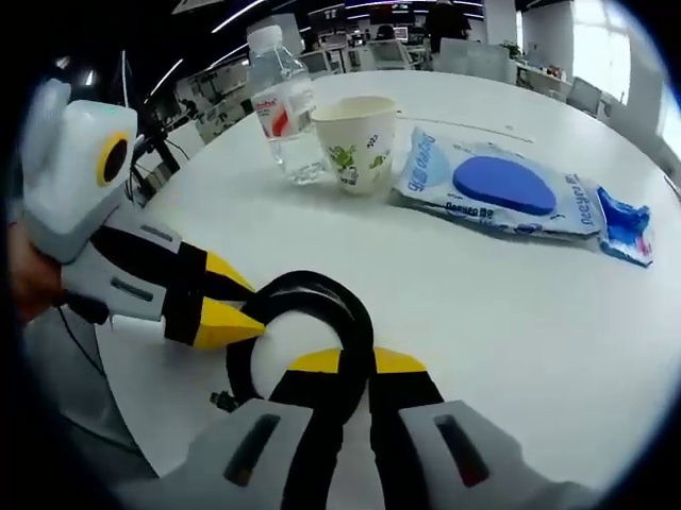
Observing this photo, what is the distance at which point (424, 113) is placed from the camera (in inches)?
12.72

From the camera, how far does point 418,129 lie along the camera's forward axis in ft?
0.705

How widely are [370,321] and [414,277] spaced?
4.3cm

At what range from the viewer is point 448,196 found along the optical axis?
0.579ft

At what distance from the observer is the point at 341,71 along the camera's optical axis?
8.457ft

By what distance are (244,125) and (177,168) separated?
0.866 ft

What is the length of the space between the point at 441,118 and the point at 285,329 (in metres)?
0.367

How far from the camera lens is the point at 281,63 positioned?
0.139 m

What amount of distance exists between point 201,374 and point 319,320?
0.108m

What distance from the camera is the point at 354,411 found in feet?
0.340

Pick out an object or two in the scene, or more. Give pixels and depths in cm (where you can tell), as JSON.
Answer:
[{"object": "paper cup", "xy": [362, 138], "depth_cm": 15.8}, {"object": "clear water bottle", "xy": [282, 101]}, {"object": "blue packet", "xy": [505, 186], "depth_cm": 16.7}, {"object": "cable", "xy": [319, 285]}]

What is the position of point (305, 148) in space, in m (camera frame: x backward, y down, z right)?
(-0.203, -0.098, -0.046)

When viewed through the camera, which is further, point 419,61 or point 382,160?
point 419,61

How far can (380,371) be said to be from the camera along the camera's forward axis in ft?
0.261

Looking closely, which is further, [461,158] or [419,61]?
[419,61]

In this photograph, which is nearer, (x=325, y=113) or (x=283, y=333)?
(x=283, y=333)

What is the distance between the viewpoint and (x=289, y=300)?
14.9 cm

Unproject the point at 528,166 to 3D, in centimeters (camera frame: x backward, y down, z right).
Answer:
(-18.0, -9.0, 19.4)
